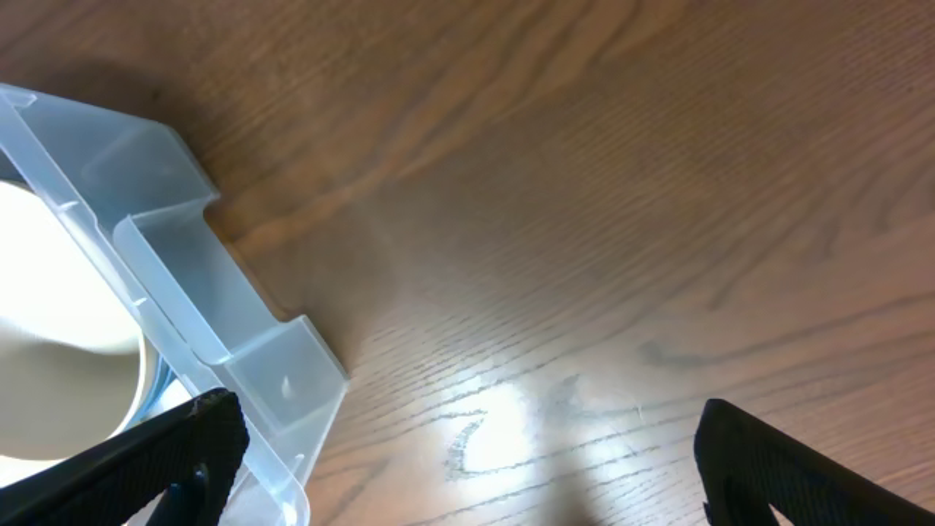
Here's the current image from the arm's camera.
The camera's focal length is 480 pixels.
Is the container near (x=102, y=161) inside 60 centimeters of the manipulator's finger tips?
Yes.
